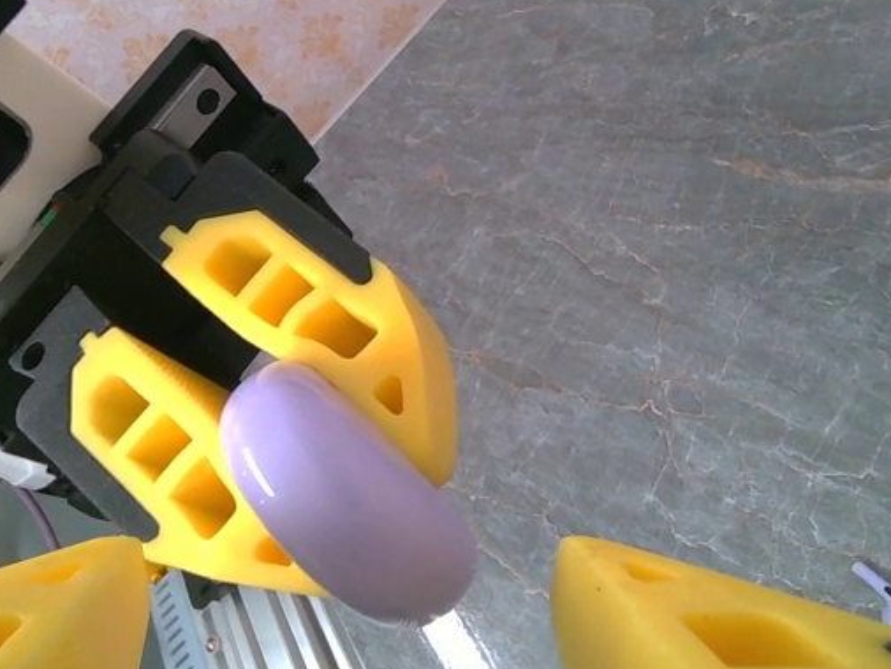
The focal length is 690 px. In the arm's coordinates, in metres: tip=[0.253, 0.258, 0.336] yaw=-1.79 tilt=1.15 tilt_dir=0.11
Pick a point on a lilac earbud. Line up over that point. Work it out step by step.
Lilac earbud: at (326, 481)
Spot straight below the gripper: (370, 575)
Error right in the picture ≈ -0.003 m
Error up in the picture ≈ 0.012 m
Picture right, in the arm's axes = (cos(yaw), sin(yaw)) = (cos(-1.79), sin(-1.79)) = (-0.217, -0.976)
Picture up, in the arm's axes = (-sin(yaw), cos(yaw)) = (0.976, -0.217)
Move = error right · picture right + error up · picture up = -0.003 · (-0.217, -0.976) + 0.012 · (0.976, -0.217) = (0.012, 0.000) m
Target = tip + move = (0.253, 0.258) + (0.012, 0.000) = (0.265, 0.258) m
Distance to move = √(0.012² + 0.000²) = 0.012 m
Lined up already (within 0.02 m)? 0.012 < 0.02, so yes
